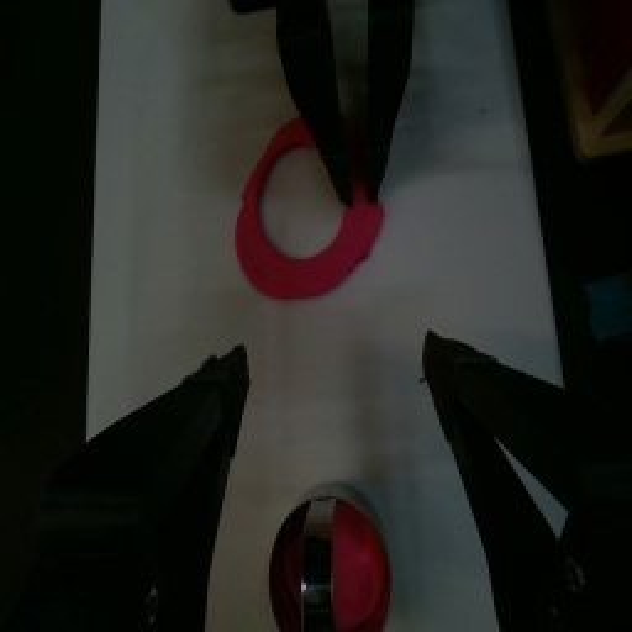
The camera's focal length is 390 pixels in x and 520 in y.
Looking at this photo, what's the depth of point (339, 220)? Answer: 0.22 m
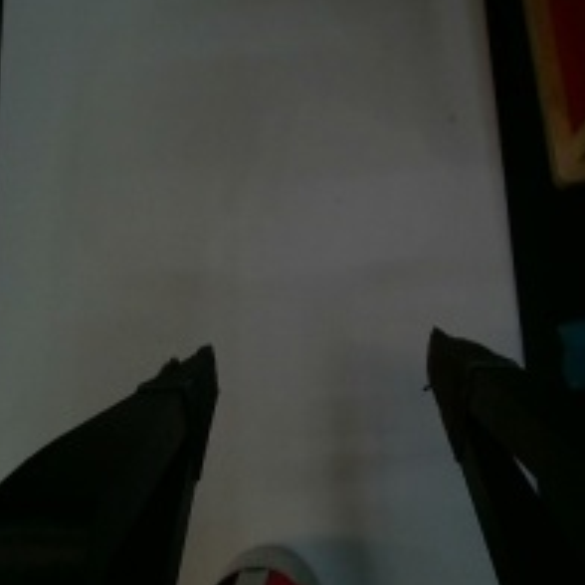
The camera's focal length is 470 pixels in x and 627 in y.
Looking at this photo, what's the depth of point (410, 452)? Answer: 0.20 m
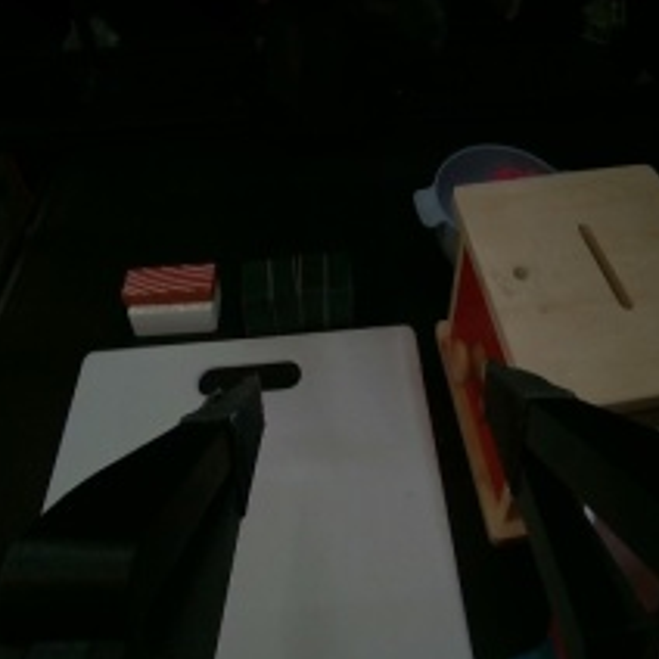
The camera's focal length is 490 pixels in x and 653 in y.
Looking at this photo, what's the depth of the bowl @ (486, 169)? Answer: 0.44 m
